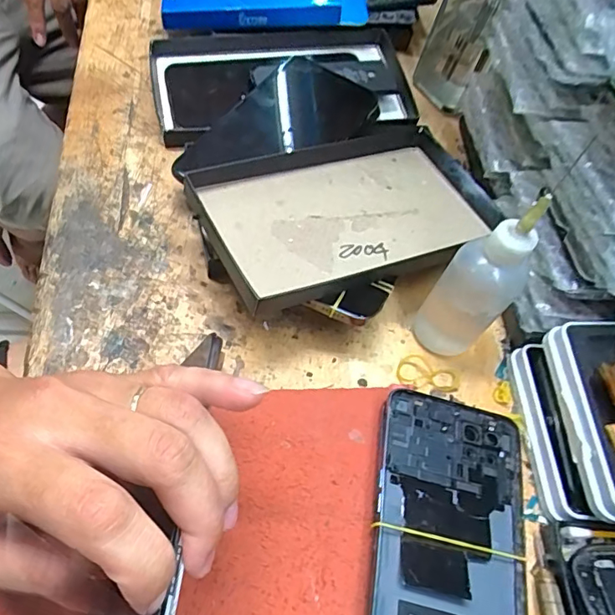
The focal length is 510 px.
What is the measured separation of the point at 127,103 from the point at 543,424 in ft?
1.154

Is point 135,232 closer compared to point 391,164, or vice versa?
point 135,232

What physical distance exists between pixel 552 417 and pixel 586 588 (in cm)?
8.3

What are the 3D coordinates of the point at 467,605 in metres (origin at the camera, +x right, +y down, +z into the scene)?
(0.071, 0.136, 0.231)

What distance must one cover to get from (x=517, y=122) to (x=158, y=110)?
24.7 cm

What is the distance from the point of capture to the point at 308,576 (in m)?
0.229

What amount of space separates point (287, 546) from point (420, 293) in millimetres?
178

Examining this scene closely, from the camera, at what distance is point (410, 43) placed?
0.481 m

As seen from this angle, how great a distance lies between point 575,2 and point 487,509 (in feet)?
0.861

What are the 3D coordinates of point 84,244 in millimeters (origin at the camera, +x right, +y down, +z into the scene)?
(-143, -39, 313)

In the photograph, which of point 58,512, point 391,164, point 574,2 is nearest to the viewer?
point 58,512

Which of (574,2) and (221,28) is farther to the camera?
(221,28)

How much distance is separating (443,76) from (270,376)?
0.959ft

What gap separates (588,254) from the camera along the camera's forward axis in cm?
29.3

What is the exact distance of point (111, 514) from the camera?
0.132 metres

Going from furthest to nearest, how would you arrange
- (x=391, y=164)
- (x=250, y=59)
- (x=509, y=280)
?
(x=250, y=59) > (x=391, y=164) > (x=509, y=280)

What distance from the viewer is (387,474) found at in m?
0.255

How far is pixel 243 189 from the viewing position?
0.320m

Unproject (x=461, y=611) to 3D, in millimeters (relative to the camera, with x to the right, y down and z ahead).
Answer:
(68, 138, 229)

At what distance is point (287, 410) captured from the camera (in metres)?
0.274

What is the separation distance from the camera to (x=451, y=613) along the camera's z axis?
0.227m

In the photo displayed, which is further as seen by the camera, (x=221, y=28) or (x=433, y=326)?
(x=221, y=28)

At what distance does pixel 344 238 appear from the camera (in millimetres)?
314
